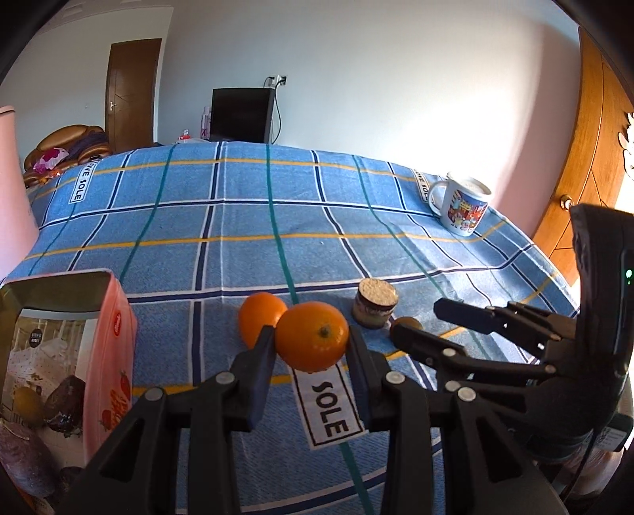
what is distance of pixel (316, 441) to the camera Answer: I'd say 113 millimeters.
Which one is closer up, pixel (353, 84) or pixel (463, 212)? Answer: It looks like pixel (463, 212) is nearer.
So how far away from us is pixel (214, 367) in this picture? Answer: 135 millimeters from the camera.
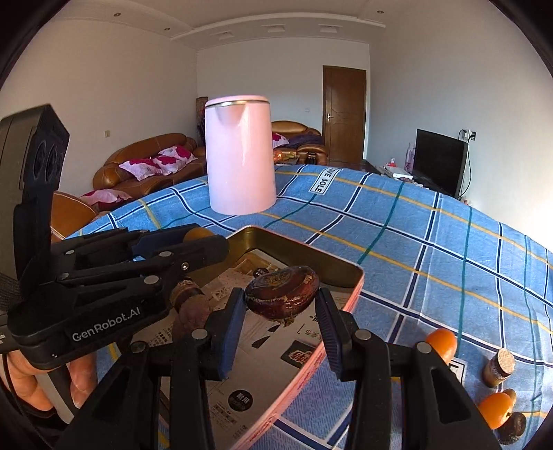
what is distance of pixel (333, 87) to the camera Answer: I'd say 3262 millimeters.
Which one is closer up, pixel (380, 151) or pixel (316, 216)? Answer: It looks like pixel (316, 216) is nearer.
So how far away from us is pixel (351, 151) in this picture? Answer: 3922 millimeters from the camera.
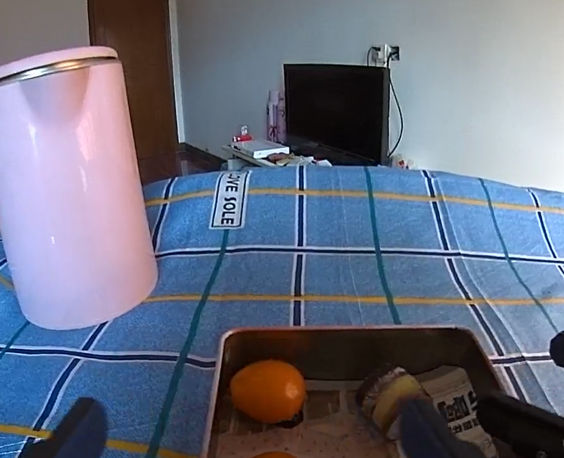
what is distance of pixel (537, 28) to the camera Answer: I'd say 1036 millimeters.
Which one is closer up, pixel (424, 88) or pixel (477, 19)? Answer: It looks like pixel (477, 19) is nearer.
So how far away from us is pixel (325, 87) in this picture? Answer: 1851 millimeters from the camera.
